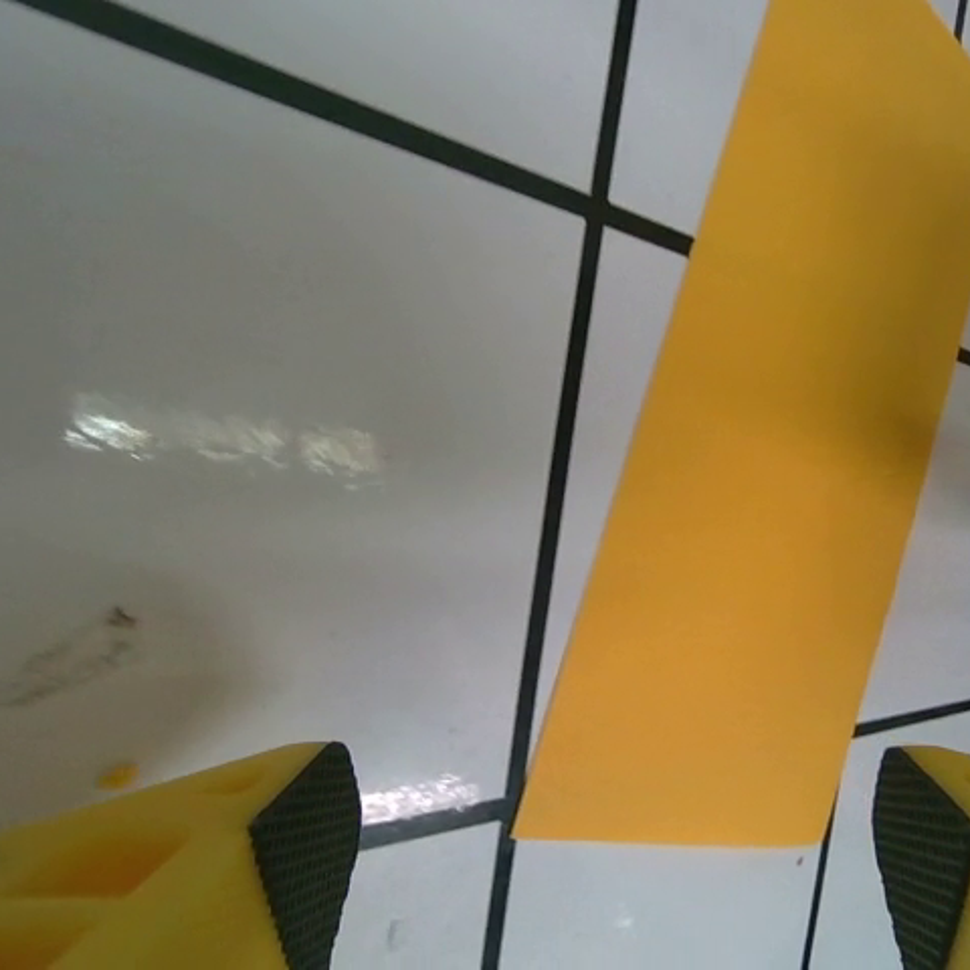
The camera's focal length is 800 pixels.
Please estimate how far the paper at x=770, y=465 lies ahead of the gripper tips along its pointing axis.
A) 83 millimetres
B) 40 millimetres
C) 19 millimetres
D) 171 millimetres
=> A) 83 millimetres
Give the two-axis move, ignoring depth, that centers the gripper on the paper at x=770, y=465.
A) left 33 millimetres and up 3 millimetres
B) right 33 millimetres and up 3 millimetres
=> B) right 33 millimetres and up 3 millimetres
